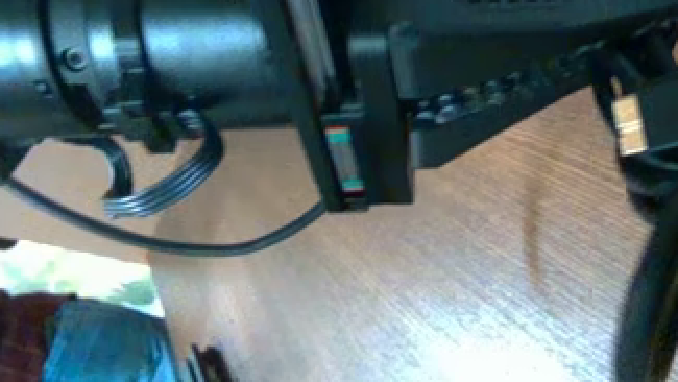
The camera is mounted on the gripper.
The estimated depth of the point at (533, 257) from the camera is 0.276 m.
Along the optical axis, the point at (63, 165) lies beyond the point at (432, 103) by 0.687 m.
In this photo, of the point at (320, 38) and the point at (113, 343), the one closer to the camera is the point at (320, 38).
